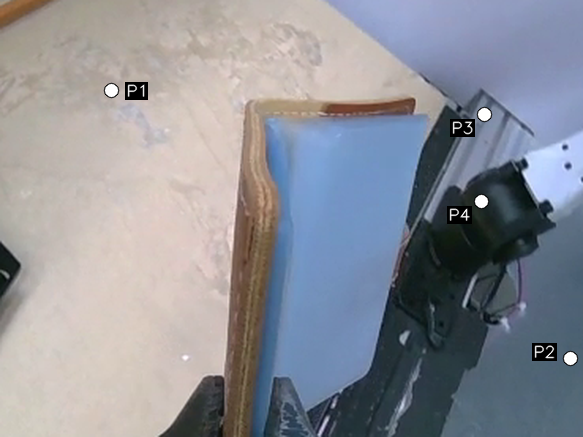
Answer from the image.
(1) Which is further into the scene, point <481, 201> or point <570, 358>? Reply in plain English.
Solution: I'd go with point <570, 358>.
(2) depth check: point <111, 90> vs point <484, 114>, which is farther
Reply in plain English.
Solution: Point <484, 114>, I'd say.
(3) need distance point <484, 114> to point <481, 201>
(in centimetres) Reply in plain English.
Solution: Roughly 31.3 centimeters in a straight line.
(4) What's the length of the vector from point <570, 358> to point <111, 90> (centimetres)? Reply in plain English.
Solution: Looks like 59.2 centimeters.
